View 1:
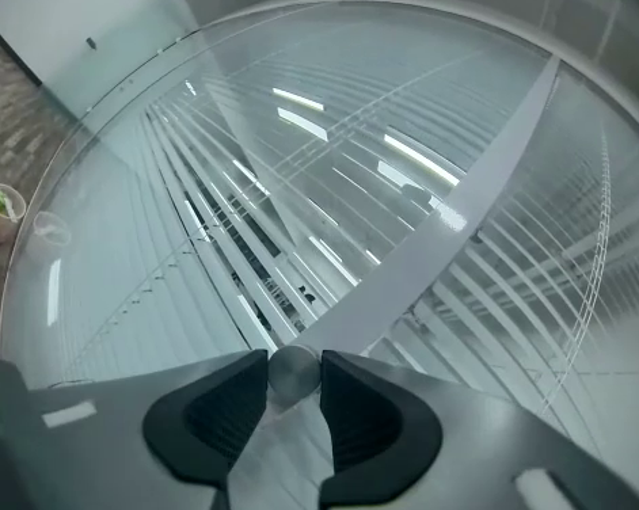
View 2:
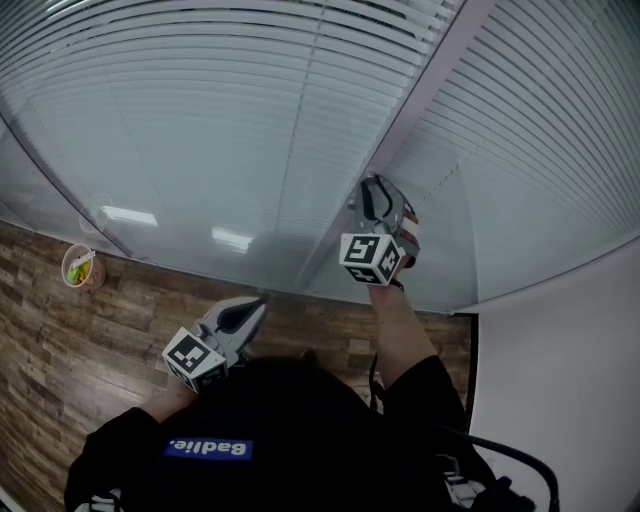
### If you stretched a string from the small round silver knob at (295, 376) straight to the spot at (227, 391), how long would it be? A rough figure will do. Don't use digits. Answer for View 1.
five centimetres

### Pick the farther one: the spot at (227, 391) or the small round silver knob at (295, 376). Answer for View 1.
the small round silver knob at (295, 376)

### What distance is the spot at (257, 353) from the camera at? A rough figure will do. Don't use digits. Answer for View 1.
ten centimetres

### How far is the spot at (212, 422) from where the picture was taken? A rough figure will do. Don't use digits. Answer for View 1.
six centimetres

